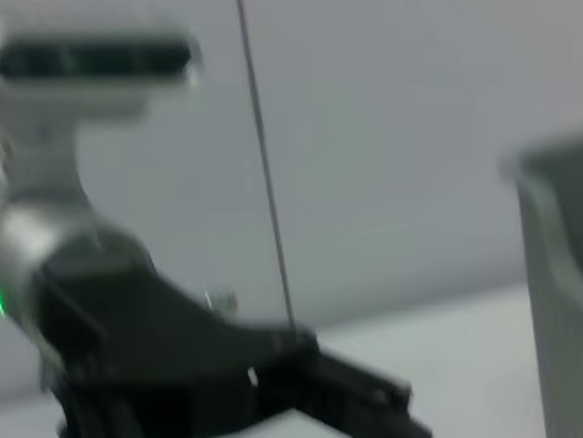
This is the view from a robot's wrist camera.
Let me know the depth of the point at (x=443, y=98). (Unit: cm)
80.2cm
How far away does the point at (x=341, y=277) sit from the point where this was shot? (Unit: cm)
82.1cm
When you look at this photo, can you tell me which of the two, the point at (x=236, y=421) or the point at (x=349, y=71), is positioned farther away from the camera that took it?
The point at (x=349, y=71)
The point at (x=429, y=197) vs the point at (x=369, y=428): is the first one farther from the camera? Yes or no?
Yes
